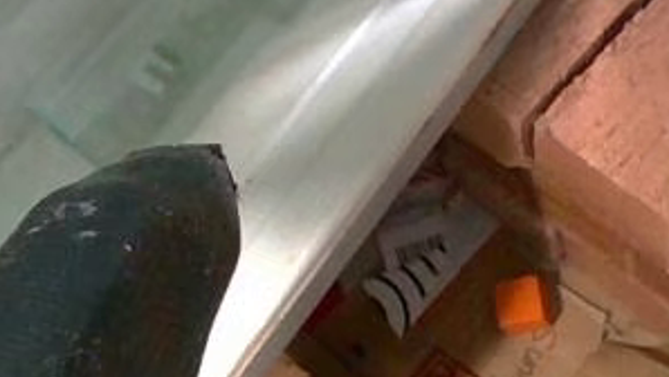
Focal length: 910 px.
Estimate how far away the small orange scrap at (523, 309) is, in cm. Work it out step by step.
Real size ≈ 3.6 cm
Edge pixels: (515, 280), (530, 334)
Size in pixels = √((530 - 515)² + (334 - 280)²) = 56 px
Distance = focal length · real size / size in pixels = 910 · 3.6 / 56 = 58.5 cm
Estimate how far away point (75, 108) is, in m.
0.379
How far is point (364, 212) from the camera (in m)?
0.407
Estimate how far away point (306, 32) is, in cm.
44.7
